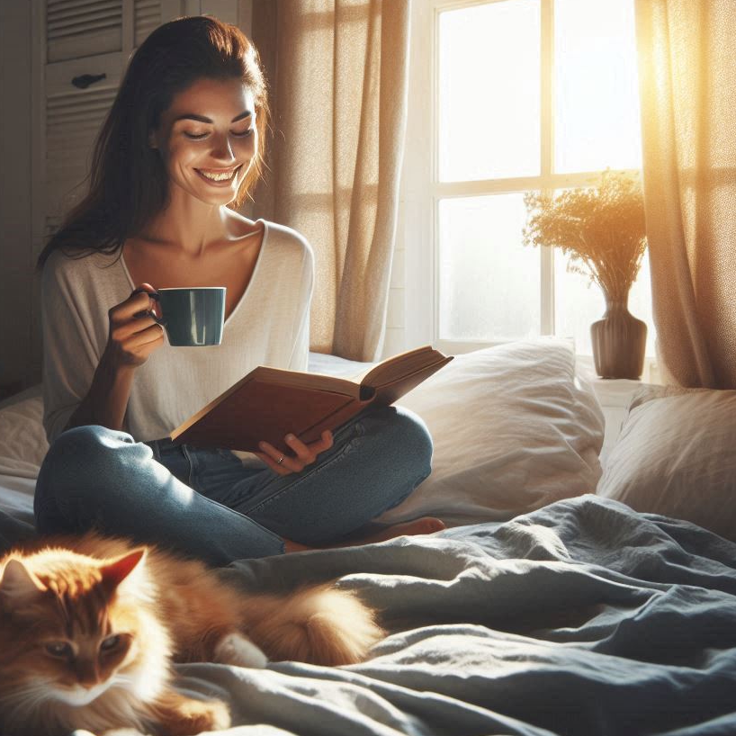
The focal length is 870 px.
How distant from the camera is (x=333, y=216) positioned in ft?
8.68

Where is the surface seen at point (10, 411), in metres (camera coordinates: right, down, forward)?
(-0.90, 0.11, 2.18)

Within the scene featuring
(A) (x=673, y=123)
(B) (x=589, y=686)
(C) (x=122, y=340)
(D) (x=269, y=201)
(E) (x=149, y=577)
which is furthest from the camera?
(D) (x=269, y=201)

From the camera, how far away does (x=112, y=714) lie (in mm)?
816

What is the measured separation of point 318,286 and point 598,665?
193cm

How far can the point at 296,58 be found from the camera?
2686 millimetres

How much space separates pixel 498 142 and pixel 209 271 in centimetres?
131

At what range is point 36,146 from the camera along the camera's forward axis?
339 cm

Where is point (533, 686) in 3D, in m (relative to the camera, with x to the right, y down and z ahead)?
(0.15, 0.28, 0.79)

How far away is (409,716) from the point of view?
30.2 inches

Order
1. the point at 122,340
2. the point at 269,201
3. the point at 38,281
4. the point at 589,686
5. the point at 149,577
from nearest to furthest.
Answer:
the point at 589,686
the point at 149,577
the point at 122,340
the point at 269,201
the point at 38,281

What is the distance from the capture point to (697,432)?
5.35 feet

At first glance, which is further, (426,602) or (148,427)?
(148,427)

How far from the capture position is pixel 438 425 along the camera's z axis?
1.81m

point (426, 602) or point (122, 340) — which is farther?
point (122, 340)

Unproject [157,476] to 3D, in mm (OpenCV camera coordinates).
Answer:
(-286, 147, 1186)

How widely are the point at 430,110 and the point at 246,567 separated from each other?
195 centimetres

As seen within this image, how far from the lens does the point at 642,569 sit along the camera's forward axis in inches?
45.5

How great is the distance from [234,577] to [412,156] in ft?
6.24

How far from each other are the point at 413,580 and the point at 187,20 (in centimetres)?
113

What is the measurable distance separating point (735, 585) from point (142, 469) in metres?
0.77

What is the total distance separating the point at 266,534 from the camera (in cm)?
131

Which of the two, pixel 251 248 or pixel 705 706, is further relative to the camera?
pixel 251 248
